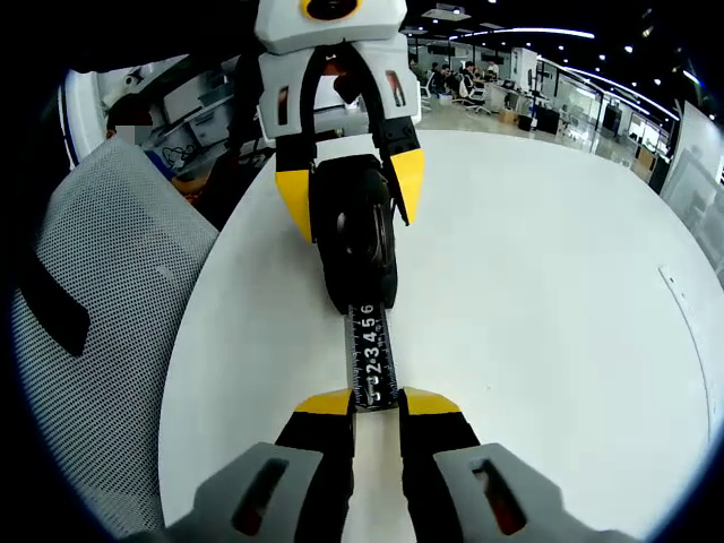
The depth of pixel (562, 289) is 0.15 metres.
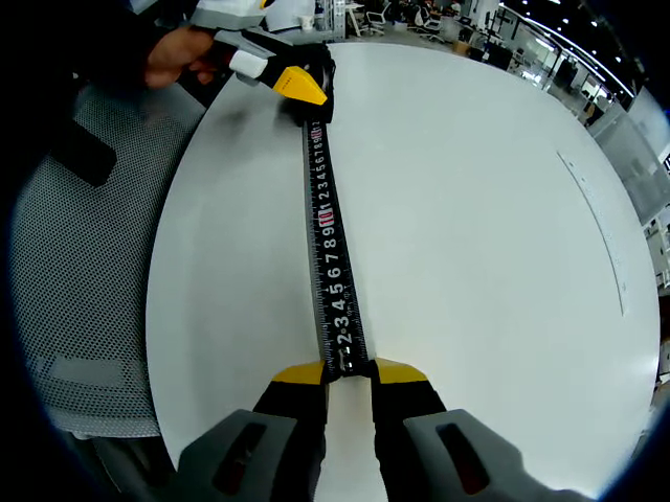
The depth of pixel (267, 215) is 0.17 metres.
